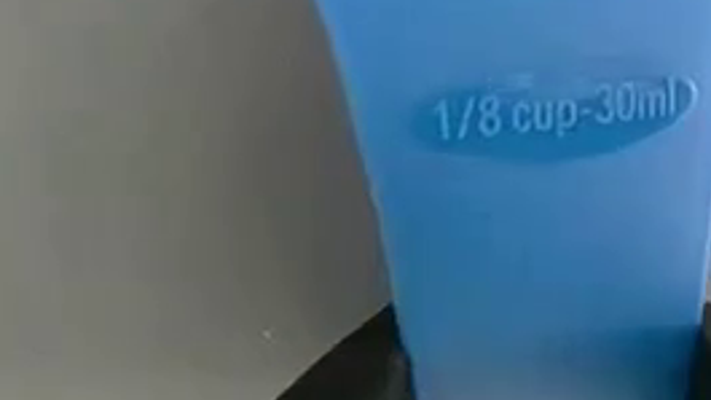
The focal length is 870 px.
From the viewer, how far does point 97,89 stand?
114 millimetres

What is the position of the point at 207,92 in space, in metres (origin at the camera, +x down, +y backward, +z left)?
(-0.013, -0.112, 0.018)

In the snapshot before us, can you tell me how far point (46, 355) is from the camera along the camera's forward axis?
119 millimetres

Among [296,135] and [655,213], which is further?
[296,135]

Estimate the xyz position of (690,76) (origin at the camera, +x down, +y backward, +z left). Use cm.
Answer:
(-1.1, -7.6, -3.0)

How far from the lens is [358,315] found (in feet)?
0.38

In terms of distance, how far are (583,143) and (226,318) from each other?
57 millimetres

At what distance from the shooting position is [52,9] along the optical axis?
0.11 m

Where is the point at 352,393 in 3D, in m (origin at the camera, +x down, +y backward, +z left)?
(0.017, -0.080, 0.000)

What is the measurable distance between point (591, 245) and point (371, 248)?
0.117 ft

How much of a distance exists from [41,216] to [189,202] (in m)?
0.02

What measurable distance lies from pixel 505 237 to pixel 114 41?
57 mm

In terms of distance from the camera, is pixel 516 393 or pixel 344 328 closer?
pixel 516 393

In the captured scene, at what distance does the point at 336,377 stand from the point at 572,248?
0.085ft

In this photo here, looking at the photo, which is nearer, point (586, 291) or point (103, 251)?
point (586, 291)

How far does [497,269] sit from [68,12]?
63 millimetres

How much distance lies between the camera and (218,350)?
117 mm

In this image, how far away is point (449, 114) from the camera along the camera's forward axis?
0.257ft

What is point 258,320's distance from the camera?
0.380 feet

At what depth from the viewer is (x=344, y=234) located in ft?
0.37

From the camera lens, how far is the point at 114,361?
0.12m
